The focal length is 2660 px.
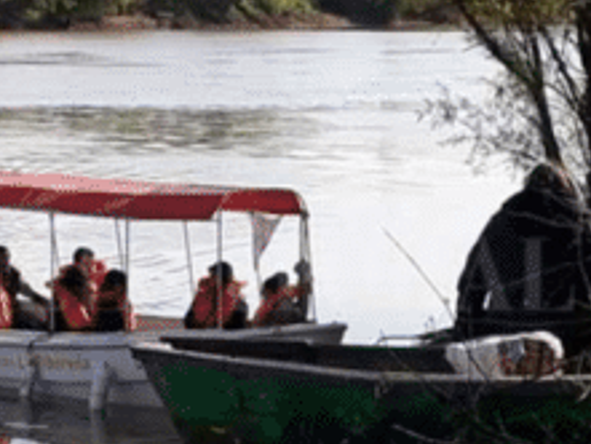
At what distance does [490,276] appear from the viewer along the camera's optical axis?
43.7 ft

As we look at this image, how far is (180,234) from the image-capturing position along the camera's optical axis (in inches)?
1507

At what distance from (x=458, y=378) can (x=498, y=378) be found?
0.19m

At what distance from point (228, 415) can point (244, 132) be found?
39935 mm

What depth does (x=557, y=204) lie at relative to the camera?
42.6ft

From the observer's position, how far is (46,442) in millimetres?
21170

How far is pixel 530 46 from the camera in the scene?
23.7 meters

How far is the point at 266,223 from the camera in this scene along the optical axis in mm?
24394

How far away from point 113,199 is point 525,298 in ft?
33.9

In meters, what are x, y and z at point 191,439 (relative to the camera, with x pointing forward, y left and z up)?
(14.88, 0.58, -1.22)

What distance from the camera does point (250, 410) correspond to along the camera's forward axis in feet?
46.3

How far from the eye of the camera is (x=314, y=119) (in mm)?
58930

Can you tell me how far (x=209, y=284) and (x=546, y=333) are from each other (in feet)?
30.4

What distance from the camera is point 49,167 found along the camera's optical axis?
44269 mm

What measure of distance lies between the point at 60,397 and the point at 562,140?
18.8 ft

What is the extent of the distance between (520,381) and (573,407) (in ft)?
2.85

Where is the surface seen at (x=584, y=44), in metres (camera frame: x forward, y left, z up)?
(20.96, -2.27, 1.40)

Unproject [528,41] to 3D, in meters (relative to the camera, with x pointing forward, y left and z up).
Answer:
(23.69, -2.07, 1.60)
